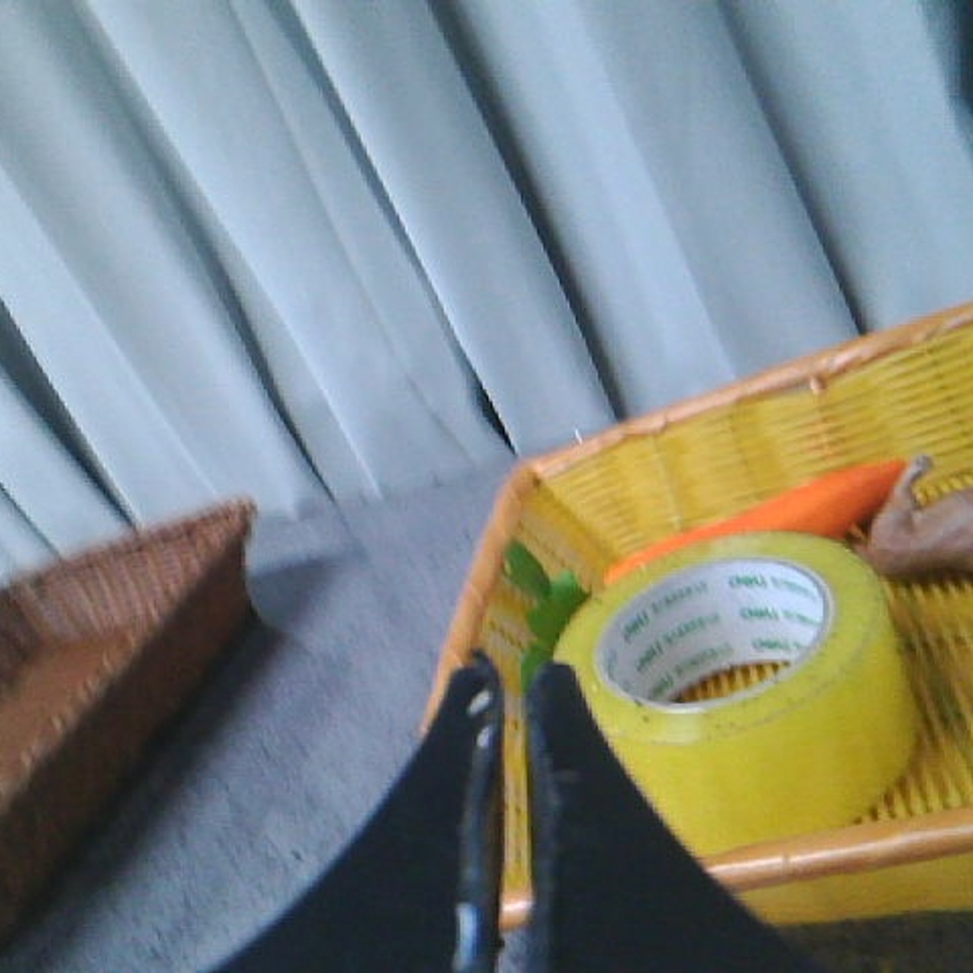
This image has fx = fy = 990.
**Within the frame, could more equal-width items be lined up side by side to the right of the yellow basket at [967, 832] than to its left?**
no

**In normalised coordinates running from -1 at the right edge to +1 at the left edge, is the yellow tape roll at [793, 755]'s horizontal coordinate positive or negative?**
negative

**Of right or left, which half of the picture lacks the yellow tape roll at [793, 755]?**
left

